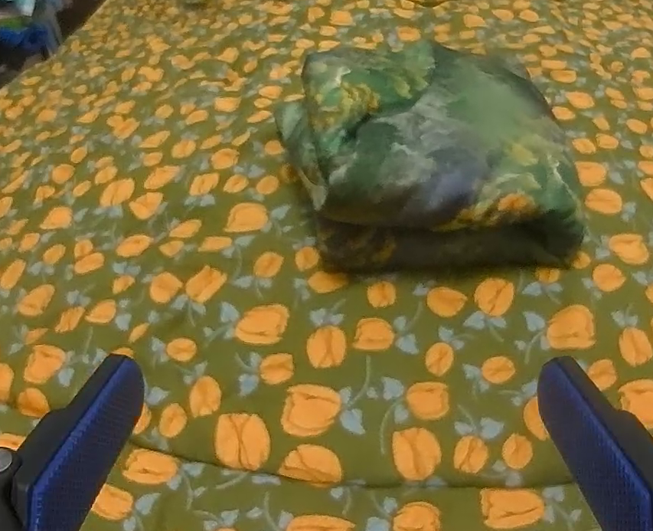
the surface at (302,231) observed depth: 47.7 cm
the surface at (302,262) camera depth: 44.9 cm
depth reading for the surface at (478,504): 28.8 cm
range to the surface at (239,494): 30.8 cm
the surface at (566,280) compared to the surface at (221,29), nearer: the surface at (566,280)
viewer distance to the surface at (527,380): 34.5 cm
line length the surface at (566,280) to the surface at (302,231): 26.6 cm
